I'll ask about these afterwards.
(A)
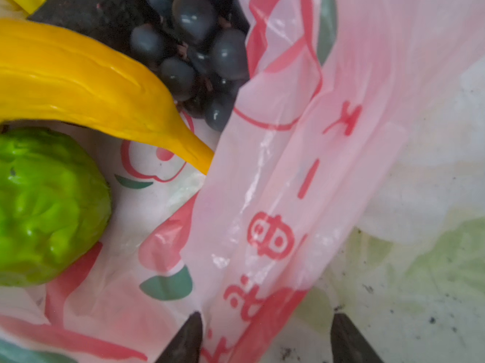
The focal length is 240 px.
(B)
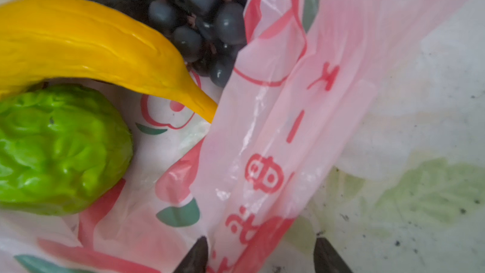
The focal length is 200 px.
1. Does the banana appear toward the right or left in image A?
left
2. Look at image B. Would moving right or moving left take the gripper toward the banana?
left
